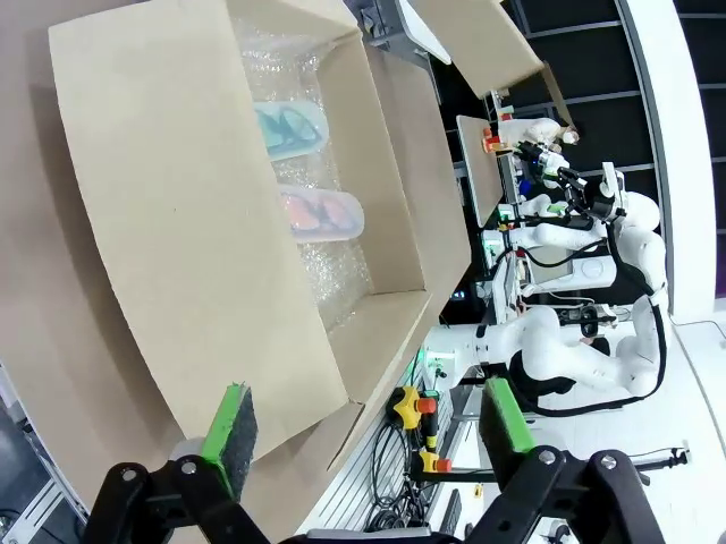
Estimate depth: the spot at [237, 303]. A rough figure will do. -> 254 mm
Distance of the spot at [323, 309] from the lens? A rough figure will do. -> 491 mm
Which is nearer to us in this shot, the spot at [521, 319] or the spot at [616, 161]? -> The spot at [521, 319]
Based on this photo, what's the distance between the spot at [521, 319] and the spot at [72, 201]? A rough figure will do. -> 1146 mm
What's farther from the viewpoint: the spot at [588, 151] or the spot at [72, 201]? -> The spot at [588, 151]
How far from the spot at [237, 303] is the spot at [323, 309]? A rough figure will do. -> 240 mm
